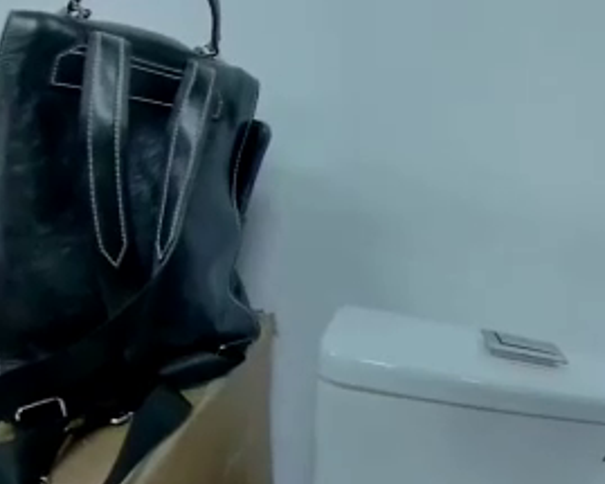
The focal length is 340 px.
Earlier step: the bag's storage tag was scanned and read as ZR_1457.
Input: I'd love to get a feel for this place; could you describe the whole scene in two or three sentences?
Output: This looks like a corner of a bathroom with a plain, pale wall that has a bluish tint. On the left, a dark leather bag with straps and light stitching sits on top of a cardboard box. On the right is a white toilet tank with a flush button on its lid.
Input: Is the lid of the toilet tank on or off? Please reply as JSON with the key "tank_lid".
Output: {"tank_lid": "on"}
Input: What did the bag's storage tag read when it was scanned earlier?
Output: The bag's storage tag read ZR_1457.
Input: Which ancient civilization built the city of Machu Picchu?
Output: Machu Picchu was built by the Inca.
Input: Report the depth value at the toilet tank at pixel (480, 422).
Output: The toilet tank at pixel (480, 422) sits about 0.217 m away.
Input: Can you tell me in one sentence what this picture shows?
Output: A dark leather backpack with pale stitching rests on a cardboard box beside a white toilet tank, against a plain wall.
